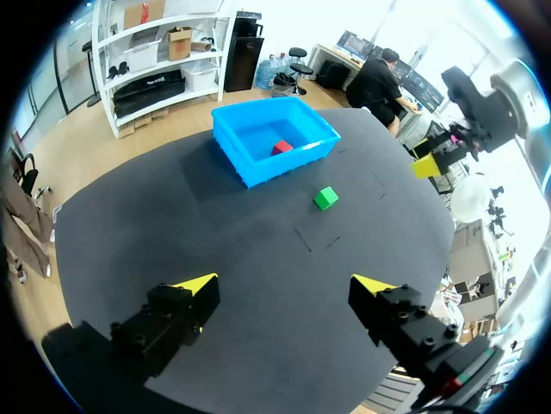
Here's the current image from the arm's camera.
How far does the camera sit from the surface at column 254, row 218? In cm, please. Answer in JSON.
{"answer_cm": 29.7}
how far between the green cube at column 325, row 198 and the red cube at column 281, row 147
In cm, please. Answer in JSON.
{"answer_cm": 13.2}
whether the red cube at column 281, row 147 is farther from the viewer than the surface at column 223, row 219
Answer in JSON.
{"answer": true}
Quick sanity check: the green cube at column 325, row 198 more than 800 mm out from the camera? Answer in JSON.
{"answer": false}
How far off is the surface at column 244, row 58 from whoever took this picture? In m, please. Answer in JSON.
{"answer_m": 1.310}
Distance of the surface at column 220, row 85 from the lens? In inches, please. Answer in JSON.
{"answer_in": 54.1}
